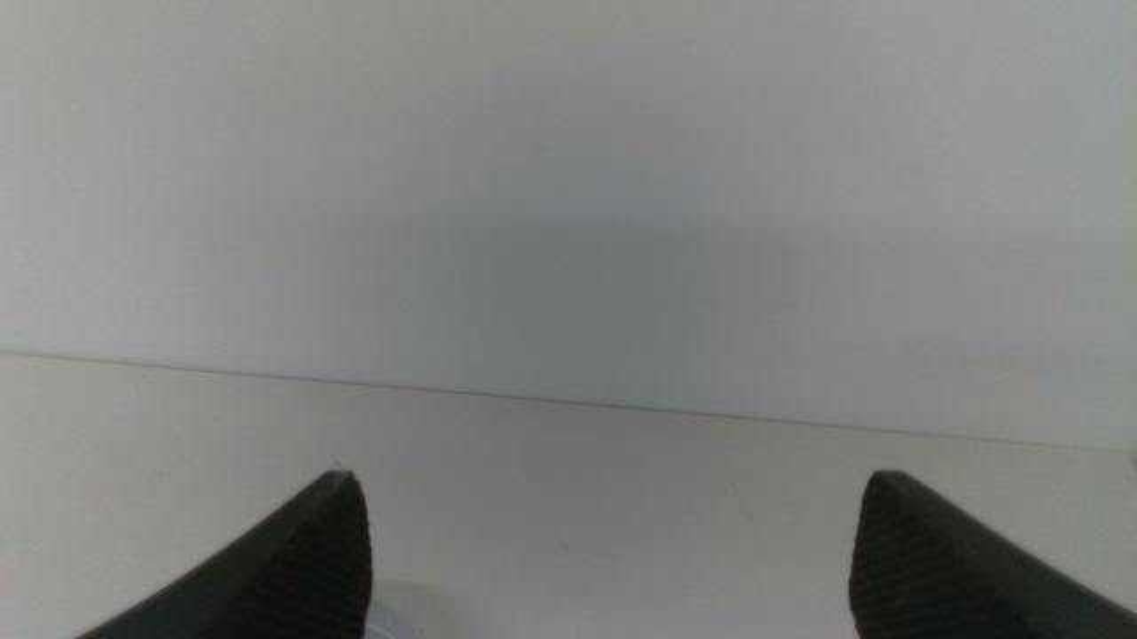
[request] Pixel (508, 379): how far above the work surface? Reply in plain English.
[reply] It's 2.7 centimetres up.
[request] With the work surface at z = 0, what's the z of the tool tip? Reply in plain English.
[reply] I'd estimate 35.5 centimetres.
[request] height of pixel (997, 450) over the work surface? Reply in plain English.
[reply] It's 0.0 centimetres up.
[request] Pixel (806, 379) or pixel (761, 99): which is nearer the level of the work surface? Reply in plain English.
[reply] Pixel (806, 379) is lower.
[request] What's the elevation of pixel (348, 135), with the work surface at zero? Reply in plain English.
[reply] Its height is 24.5 centimetres.
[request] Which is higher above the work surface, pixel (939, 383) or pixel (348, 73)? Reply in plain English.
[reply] Pixel (348, 73) is higher.
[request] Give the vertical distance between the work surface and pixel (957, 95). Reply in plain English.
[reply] Its height is 26.7 centimetres.
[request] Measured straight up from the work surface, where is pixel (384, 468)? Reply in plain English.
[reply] Its height is 0.0 centimetres.
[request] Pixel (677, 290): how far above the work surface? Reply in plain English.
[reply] It's 12.6 centimetres up.
